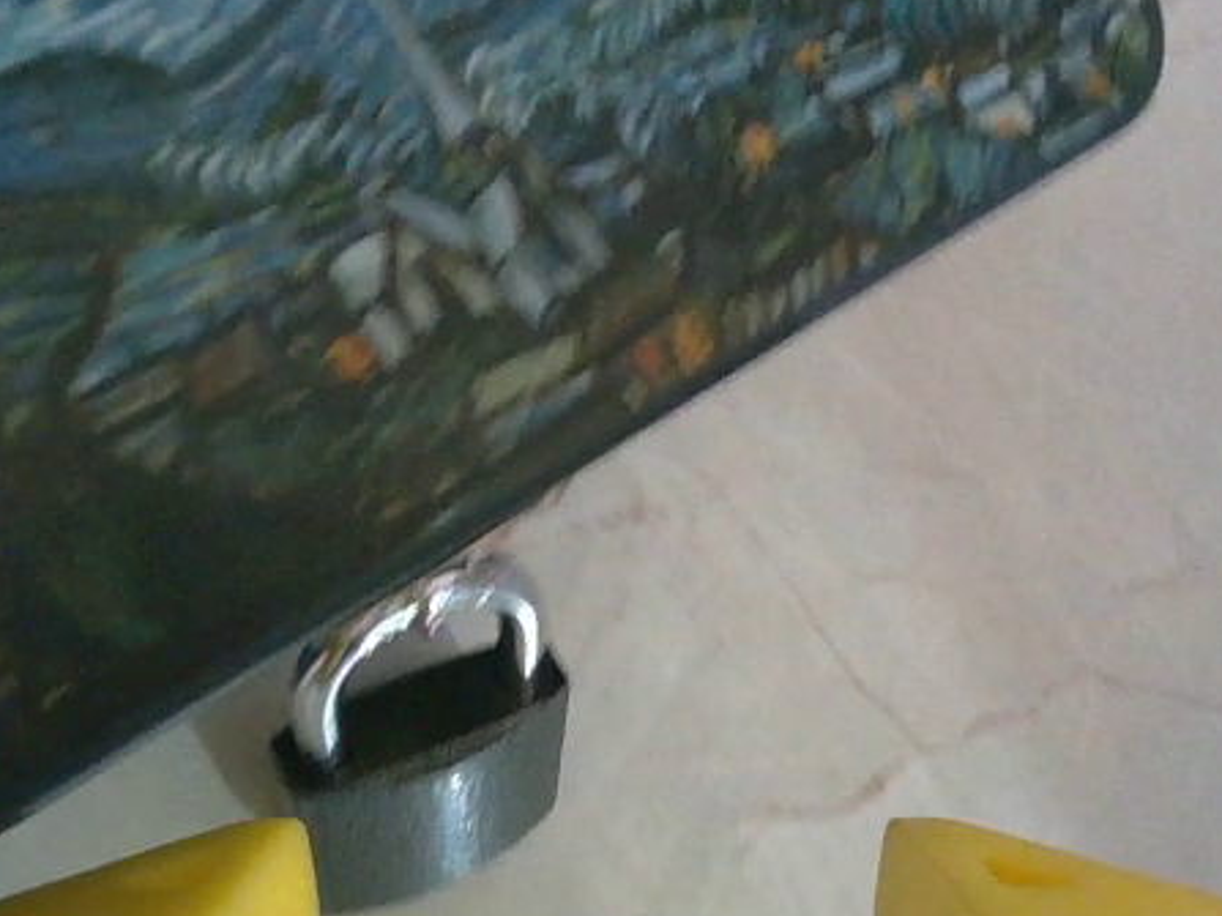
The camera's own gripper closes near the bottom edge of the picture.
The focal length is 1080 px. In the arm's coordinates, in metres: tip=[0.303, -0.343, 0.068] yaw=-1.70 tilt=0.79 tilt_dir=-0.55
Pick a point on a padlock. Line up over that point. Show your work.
Padlock: pixel (427, 756)
Spot straight below the gripper: (494, 849)
Gap right in the picture ≈ -0.010 m
Gap up in the picture ≈ 0.010 m
Picture right, in the arm's axes = (cos(yaw), sin(yaw)) = (cos(-1.70), sin(-1.70)) = (-0.129, -0.992)
Picture up, in the arm's axes = (-sin(yaw), cos(yaw)) = (0.992, -0.129)
Move = gap right × picture right + gap up × picture up = -0.010 × (-0.129, -0.992) + 0.010 × (0.992, -0.129) = (0.011, 0.009) m
Goal = tip + move = (0.303, -0.343) + (0.011, 0.009) = (0.314, -0.334) m
Length of the move = √(0.011² + 0.009²) = 0.014 m
Lined up to begin with (within 0.02 m)? 0.014 < 0.02, so yes
